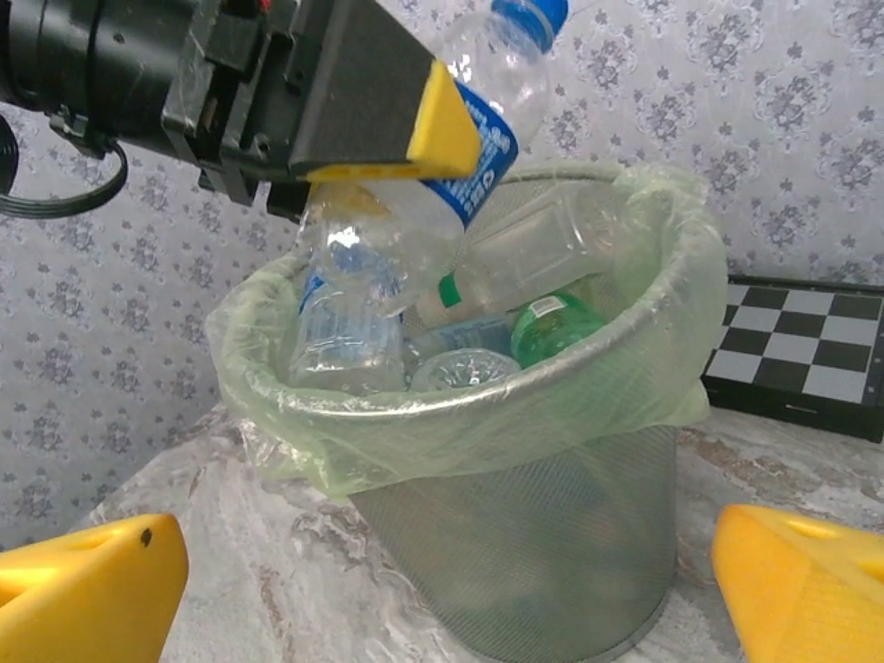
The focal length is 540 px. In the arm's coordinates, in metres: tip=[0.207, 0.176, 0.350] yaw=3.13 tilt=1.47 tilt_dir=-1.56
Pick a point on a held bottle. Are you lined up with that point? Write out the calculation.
Held bottle: pixel (482, 122)
Spot straight below the gripper: below the image
Gap right in the image ≈ 0.026 m
Gap up in the image ≈ 0.153 m
Image right, in the arm's axes = (cos(yaw), sin(yaw)) = (cos(3.13), sin(3.13)) = (-1.000, 0.012)
Image up, in the arm's axes = (-sin(yaw), cos(yaw)) = (-0.012, -1.000)
Move = gap right × image right + gap up × image up = 0.026 × (-1.000, 0.012) + 0.153 × (-0.012, -1.000) = (-0.028, -0.153) m
New position = tip + move = (0.207, 0.176) + (-0.028, -0.153) = (0.179, 0.023) m
Distance to move = √((-0.028)² + (-0.153)²) = 0.156 m
Lined up (within 0.02 m)? 0.156 ≥ 0.02, so no
